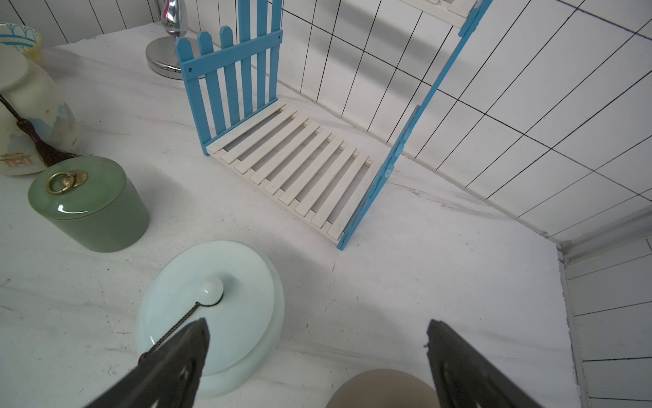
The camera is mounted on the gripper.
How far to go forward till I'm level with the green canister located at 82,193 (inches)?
6.0 inches.
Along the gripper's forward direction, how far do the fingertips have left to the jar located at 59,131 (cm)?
25.8 centimetres.
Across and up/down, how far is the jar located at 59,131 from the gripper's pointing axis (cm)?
Left by 35.9 centimetres; up by 3.2 centimetres.
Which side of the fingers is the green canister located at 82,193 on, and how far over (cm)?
Left by 24.7 centimetres.
